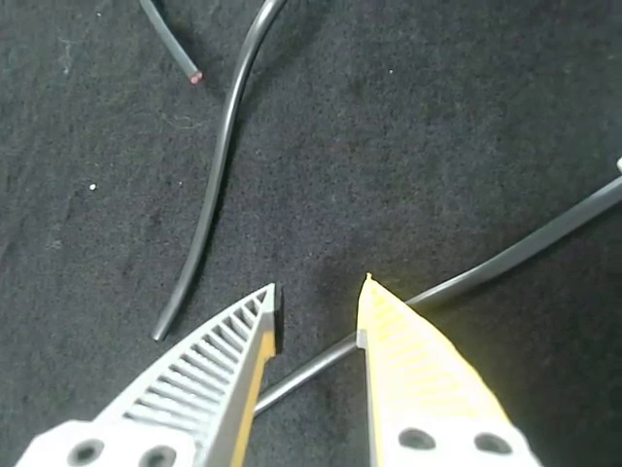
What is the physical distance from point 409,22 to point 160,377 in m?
0.12

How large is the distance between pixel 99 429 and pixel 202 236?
79mm

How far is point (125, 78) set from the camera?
0.520 ft

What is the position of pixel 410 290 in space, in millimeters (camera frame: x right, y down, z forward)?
(32, 18, 127)

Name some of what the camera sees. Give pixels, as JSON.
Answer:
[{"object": "black cable", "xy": [505, 254]}]

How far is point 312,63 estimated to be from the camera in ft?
0.45

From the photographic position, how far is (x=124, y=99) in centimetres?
15.8

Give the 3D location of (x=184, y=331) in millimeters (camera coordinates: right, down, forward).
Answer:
(-39, 35, 150)

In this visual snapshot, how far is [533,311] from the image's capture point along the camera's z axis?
0.385ft

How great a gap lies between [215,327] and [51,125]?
11.7 centimetres

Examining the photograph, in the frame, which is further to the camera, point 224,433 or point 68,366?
point 68,366

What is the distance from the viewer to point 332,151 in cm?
13.5

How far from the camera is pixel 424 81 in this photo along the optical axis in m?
0.13

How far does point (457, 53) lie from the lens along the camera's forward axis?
0.12 m

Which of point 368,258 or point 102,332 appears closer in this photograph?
point 368,258

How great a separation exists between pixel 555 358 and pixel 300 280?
7.2cm

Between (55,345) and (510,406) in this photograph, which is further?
(55,345)

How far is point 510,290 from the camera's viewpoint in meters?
0.12
